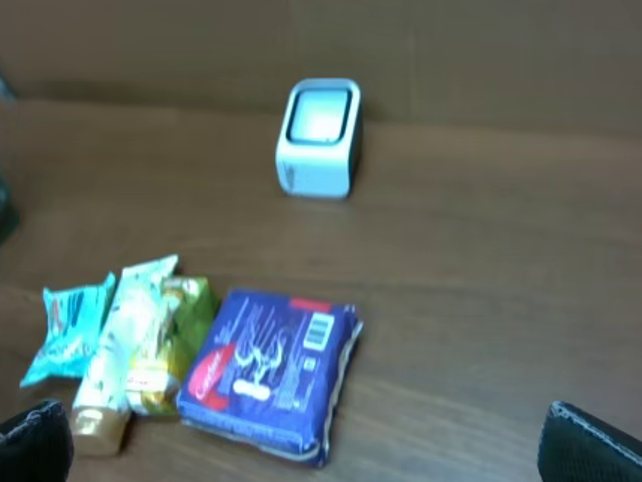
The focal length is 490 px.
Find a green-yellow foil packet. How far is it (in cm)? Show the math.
Pixel: (165, 355)
Edge pixels: (142, 413), (196, 277)
Span in pixels = sqrt((196 - 142)^2 + (413 - 277)^2) = 146 px
Real span ≈ 13.6 cm
Depth = focal length * real span / span in pixels = 490 * 13.6 / 146 = 45.6 cm
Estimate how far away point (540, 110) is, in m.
0.582
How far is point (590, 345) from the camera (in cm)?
41.6
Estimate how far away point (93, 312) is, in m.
0.511
